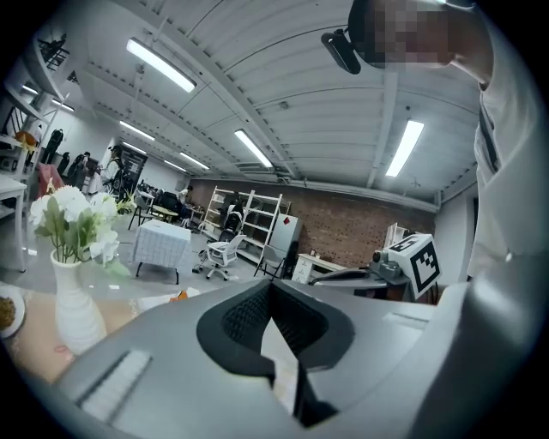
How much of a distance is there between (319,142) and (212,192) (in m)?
4.412

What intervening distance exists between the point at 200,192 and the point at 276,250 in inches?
167.90

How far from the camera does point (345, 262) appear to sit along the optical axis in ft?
9.058

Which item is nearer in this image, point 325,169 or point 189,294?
point 189,294

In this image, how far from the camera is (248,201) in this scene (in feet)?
12.157

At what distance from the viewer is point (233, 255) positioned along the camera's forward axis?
84.62 inches

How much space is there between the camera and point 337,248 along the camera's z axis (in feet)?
9.556

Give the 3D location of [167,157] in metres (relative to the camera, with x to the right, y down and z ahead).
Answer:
(-4.052, -2.356, 4.056)

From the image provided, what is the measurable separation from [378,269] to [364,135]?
7.753 ft

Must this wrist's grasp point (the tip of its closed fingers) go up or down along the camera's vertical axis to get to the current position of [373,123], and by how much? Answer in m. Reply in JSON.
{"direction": "up", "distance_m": 1.366}

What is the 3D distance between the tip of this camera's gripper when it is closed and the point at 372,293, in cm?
13.3

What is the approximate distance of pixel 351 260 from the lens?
271.3cm

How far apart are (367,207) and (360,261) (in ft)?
4.468

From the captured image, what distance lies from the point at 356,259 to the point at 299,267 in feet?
4.575

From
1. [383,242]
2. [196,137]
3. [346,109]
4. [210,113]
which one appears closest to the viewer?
[346,109]

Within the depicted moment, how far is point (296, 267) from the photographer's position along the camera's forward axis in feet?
9.097

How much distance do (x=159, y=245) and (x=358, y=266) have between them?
3.735m

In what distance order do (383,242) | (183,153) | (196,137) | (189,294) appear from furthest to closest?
(183,153) > (196,137) > (383,242) > (189,294)

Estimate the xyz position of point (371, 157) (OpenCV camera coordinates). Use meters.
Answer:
(1.889, -1.111, 1.924)

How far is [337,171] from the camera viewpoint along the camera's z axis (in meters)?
2.821

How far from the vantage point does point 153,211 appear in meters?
2.504

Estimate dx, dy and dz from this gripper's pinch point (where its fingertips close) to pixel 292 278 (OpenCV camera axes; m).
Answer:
(0.502, 1.343, 2.639)

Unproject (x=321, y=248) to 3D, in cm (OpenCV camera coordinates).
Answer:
(127.6, 79.1, 307.8)

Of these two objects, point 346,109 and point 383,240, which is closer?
point 346,109

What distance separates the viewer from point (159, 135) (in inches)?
119.28

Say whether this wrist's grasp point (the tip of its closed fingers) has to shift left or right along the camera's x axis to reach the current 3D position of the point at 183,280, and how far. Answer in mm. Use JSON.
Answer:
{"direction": "left", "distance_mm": 1224}
